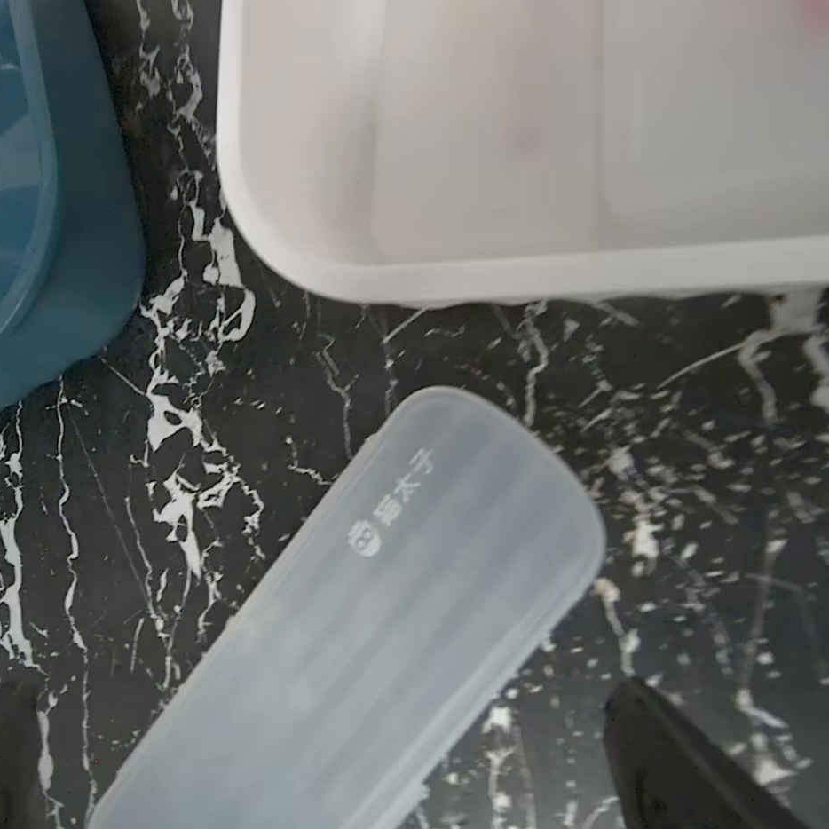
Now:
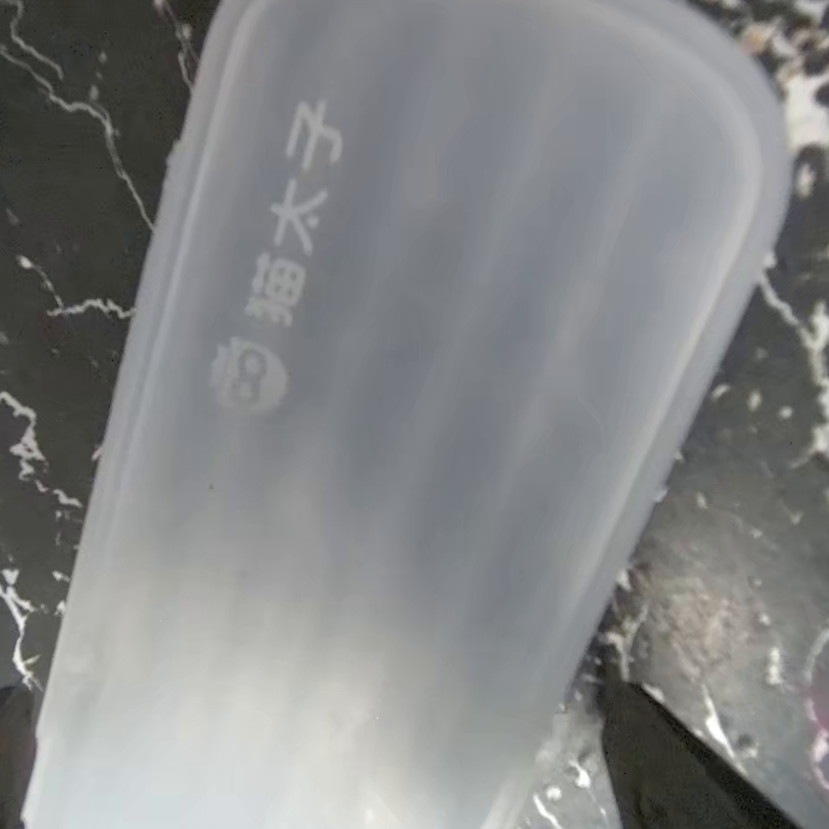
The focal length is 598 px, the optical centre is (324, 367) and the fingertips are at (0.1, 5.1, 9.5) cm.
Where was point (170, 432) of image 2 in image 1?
[324, 547]
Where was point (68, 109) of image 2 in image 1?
[333, 389]
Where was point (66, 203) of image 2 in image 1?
[316, 424]
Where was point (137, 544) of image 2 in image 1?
[284, 590]
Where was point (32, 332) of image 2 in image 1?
[278, 471]
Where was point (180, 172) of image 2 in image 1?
[368, 439]
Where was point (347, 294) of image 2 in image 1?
[416, 524]
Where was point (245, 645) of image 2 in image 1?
[313, 662]
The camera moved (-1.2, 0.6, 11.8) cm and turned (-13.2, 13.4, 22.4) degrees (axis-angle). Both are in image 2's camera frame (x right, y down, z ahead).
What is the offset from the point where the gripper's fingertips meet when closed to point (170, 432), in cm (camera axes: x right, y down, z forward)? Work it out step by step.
Match in image 1: (324, 547)
Lens distortion: small, but non-square pixels can throw off triangulation
Depth ≈ 10.7 cm
Right of the camera = (x − centre x) × depth ÷ focal length = (170 − 324) × 10.7 ÷ 598 = -2.8 cm
Down from the camera = (y − centre y) × depth ÷ focal length = (432 − 367) × 10.7 ÷ 598 = 1.2 cm
From the fingertips = (right, down, depth) − fingertips = (-2.8, 1.2, 10.7) − (0.1, 5.1, 9.5) = (-2.9, -3.9, 1.2) cm
Would closing now pinch that exact spot? no
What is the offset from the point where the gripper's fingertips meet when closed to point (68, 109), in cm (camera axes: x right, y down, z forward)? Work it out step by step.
Match in image 1: (333, 389)
Lens distortion: small, but non-square pixels can throw off triangulation
Depth ≈ 10.2 cm
Right of the camera ≈ -4.4 cm
Down from the camera ≈ -4.1 cm
From the fingertips = (right, down, depth) − fingertips = (-4.4, -4.1, 10.2) − (0.1, 5.1, 9.5) = (-4.5, -9.2, 0.7) cm
Would closing now pinch that exact spot? no
